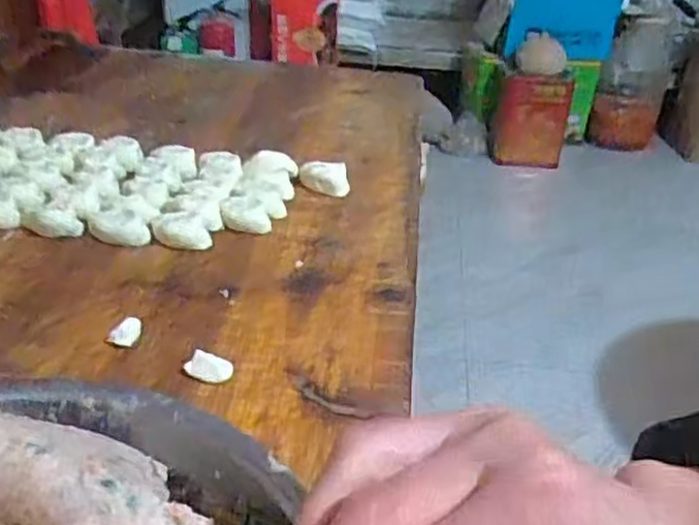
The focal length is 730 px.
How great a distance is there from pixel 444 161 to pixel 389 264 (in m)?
2.13

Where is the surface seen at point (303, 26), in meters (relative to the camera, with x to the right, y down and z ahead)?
(-0.170, -0.862, 2.693)

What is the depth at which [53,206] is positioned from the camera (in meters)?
0.61

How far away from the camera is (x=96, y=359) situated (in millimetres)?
480

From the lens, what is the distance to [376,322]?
1.726 ft

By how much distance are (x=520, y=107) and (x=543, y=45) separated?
8.56 inches

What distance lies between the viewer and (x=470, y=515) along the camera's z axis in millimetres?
203

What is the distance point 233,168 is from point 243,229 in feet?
0.27

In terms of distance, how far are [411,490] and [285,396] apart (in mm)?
251

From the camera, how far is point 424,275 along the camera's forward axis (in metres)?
2.00

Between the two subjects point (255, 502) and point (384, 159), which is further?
point (384, 159)

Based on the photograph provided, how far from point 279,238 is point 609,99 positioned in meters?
2.37

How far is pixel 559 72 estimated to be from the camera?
8.219 feet

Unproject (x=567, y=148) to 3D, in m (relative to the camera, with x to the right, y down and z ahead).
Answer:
(0.796, -0.417, 2.675)

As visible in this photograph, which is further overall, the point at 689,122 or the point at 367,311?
the point at 689,122

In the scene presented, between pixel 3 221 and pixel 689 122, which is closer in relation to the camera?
pixel 3 221

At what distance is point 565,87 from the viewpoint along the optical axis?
8.531ft

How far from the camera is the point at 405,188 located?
0.72 m

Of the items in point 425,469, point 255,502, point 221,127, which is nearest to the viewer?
point 425,469

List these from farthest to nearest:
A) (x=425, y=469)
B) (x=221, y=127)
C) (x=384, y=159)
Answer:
(x=221, y=127), (x=384, y=159), (x=425, y=469)

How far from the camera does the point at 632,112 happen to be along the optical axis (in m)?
2.71

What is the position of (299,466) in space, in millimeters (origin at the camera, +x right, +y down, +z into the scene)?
(-28, 116, 415)

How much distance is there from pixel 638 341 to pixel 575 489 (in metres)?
1.72
